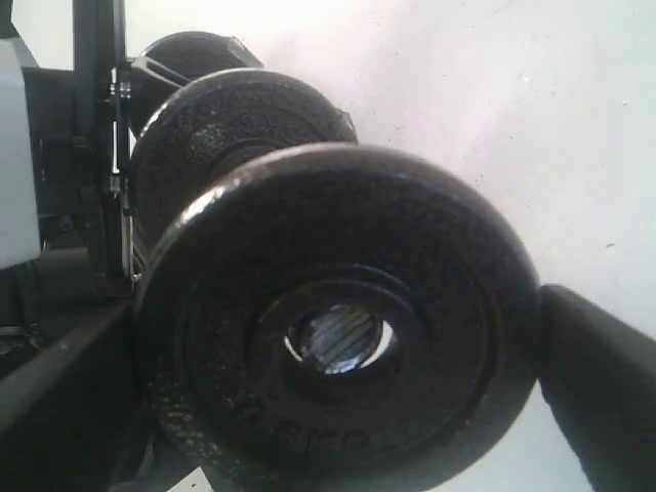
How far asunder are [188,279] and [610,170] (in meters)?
0.171

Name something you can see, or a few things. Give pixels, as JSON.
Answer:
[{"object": "black plate", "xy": [410, 257]}]

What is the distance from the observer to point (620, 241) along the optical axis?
7.51 inches

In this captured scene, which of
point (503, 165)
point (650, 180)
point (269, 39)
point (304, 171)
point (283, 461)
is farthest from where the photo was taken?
point (269, 39)

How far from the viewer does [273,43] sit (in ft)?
1.152

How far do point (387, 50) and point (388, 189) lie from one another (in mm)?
209

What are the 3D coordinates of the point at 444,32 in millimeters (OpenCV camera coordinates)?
(58, -94, 250)

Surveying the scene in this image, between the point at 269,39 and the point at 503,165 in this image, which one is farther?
the point at 269,39

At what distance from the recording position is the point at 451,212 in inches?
3.49

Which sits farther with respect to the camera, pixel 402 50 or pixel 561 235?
pixel 402 50

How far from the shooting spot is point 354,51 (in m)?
0.294

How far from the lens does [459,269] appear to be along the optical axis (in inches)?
3.58

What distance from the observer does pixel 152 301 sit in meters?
0.090

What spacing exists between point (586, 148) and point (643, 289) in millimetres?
57

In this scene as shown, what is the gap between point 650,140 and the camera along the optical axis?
185mm

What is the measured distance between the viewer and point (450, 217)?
0.291ft

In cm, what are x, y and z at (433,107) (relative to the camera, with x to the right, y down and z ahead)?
(5.3, -5.8, 25.3)
